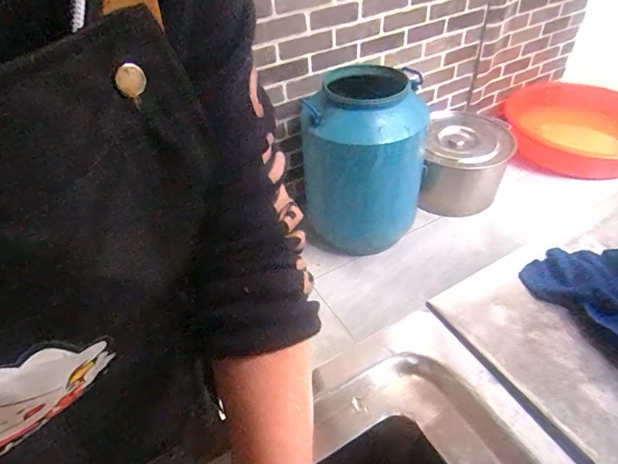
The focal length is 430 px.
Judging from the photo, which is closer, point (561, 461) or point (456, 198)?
point (561, 461)

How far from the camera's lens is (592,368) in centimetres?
34.9

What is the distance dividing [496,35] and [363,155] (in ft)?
3.398

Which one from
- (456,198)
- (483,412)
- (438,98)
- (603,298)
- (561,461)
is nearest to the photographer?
(561,461)

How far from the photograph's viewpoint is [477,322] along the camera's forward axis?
0.395 m

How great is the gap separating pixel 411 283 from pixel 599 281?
1026 millimetres

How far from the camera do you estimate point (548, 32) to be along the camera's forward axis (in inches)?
77.95

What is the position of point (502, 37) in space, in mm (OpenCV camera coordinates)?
(838, -840, 1860)

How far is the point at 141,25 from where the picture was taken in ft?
0.569

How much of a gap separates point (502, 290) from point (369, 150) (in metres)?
0.881

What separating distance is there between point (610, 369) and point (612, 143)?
5.713 feet

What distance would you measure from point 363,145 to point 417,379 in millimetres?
963

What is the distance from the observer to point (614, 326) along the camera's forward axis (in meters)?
0.364

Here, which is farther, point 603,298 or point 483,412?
point 603,298

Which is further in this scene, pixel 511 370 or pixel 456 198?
pixel 456 198

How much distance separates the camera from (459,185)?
1563 millimetres

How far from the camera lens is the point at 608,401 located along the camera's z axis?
329mm

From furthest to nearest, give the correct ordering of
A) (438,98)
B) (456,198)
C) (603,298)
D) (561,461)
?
(438,98), (456,198), (603,298), (561,461)

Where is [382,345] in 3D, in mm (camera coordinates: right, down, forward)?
(66, 102, 390)

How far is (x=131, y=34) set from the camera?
6.74 inches

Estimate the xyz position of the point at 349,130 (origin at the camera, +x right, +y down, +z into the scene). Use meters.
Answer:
(0.120, -0.298, 1.273)

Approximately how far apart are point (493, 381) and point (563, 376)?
54mm

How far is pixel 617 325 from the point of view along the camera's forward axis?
1.191 ft
